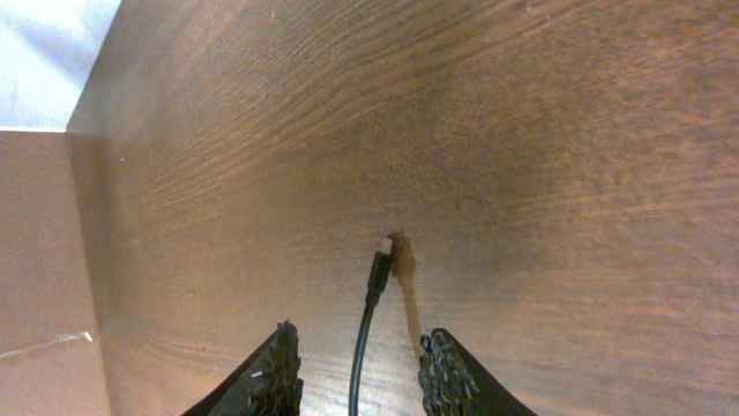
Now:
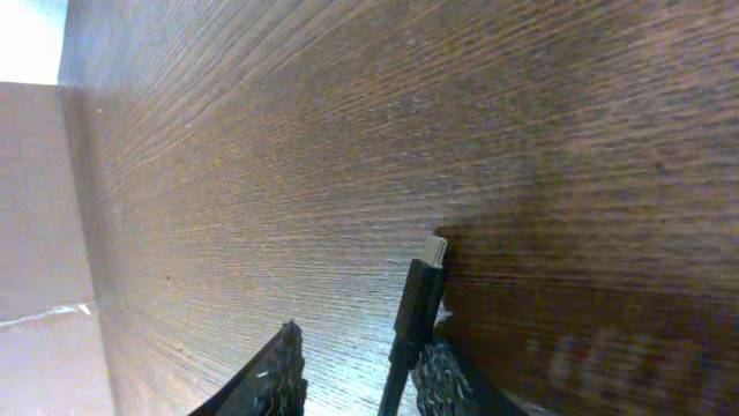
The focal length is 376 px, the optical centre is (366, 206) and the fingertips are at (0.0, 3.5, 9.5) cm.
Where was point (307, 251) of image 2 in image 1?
[312, 255]
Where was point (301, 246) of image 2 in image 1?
[305, 254]
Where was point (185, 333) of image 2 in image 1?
[208, 333]
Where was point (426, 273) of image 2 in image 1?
[382, 257]
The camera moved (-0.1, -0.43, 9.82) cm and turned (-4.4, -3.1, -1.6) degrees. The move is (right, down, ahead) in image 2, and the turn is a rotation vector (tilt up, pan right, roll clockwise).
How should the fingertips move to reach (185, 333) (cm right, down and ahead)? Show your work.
Match in image 1: (208, 333)
Lens distortion: small
With the camera's turn undone = (208, 333) rotated by (4.4, 3.1, 1.6) degrees = (232, 295)
Shift in x = 232 - 185 = 47 px
Pixels from centre = 232 - 366 = -134 px
Depth = (focal length * move right - pixels from centre * move ahead) / shift = (376 * (-0.1) - (-134) * 9.82) / 47 = (-37.6 - (-1315.88)) / 47 = 1278.28 / 47 = 27.2 cm
Right of the camera = (x - centre x) * depth / focal length = (185 - 366) * 27.2 / 376 = -13.1 cm
Down from the camera = (y - centre y) * depth / focal length = (333 - 206) * 27.2 / 376 = 9.2 cm
From the fingertips = (right, down, depth) - fingertips = (-13.1, 9.2, 27.2) - (0.0, 3.5, 9.5) = (-13.1, 5.7, 17.7) cm
Between the fingers? no
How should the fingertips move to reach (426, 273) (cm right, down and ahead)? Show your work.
Match in image 1: (382, 257)
Lens distortion: small
With the camera's turn undone = (382, 257) rotated by (4.4, 3.1, 1.6) degrees = (401, 229)
Shift in y = 229 - 273 = -44 px
Pixels from centre = 229 - 206 = 23 px
Depth = (focal length * move down - pixels from centre * move ahead) / shift = (376 * (-0.43) - 23 * 9.82) / (-44) = (-161.68 - 225.86) / (-44) = -387.54 / (-44) = 8.8 cm
Right of the camera = (x - centre x) * depth / focal length = (426 - 366) * 8.8 / 376 = 1.4 cm
Down from the camera = (y - centre y) * depth / focal length = (273 - 206) * 8.8 / 376 = 1.6 cm
From the fingertips = (right, down, depth) - fingertips = (1.4, 1.6, 8.8) - (0.0, 3.5, 9.5) = (1.4, -1.9, -0.7) cm
Between the fingers? no
